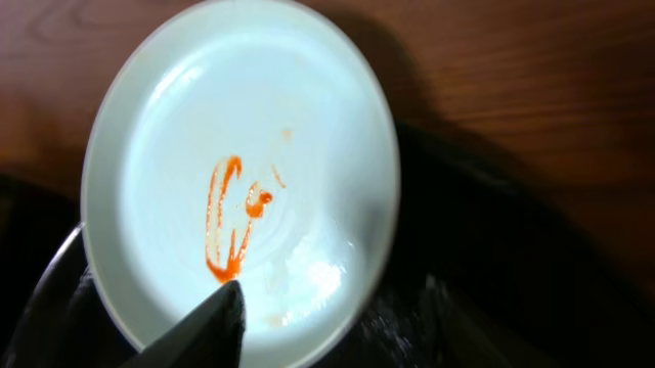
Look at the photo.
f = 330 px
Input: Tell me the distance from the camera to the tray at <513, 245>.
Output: About 12.8 cm.
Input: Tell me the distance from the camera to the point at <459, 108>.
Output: About 16.1 cm.
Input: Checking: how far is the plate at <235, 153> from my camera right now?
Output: About 17.8 cm.
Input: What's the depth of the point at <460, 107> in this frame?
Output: About 16.1 cm.
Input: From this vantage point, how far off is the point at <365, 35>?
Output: About 19.5 cm.
